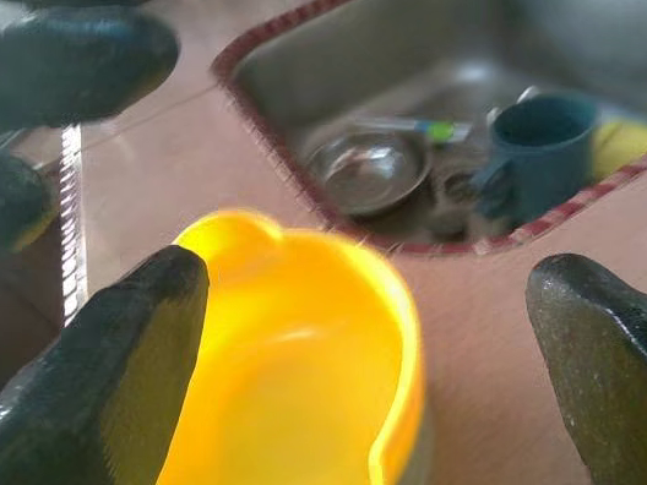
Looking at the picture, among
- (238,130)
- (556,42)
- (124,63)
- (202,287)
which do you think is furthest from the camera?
(556,42)

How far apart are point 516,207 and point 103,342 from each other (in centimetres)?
39.2

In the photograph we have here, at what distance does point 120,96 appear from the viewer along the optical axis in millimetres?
128

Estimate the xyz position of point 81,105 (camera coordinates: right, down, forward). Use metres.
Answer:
(-0.063, -0.036, 0.130)

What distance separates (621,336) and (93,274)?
30.3cm

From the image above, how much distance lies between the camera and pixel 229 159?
0.353 metres

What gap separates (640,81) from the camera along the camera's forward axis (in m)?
0.418

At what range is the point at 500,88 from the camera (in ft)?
1.879

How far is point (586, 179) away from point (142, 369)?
16.06 inches

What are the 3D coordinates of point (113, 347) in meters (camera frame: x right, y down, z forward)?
(-0.027, 0.014, 0.065)

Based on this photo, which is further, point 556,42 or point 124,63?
point 556,42

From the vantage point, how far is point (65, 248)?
34.0 centimetres

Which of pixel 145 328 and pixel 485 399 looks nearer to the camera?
pixel 145 328

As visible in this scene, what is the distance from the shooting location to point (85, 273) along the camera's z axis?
1.026 feet

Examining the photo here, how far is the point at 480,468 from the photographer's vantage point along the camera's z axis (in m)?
0.166

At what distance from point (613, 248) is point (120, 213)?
0.989ft

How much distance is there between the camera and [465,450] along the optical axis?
17.1 centimetres

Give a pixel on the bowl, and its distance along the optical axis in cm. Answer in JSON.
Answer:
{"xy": [288, 385], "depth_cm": 19.3}
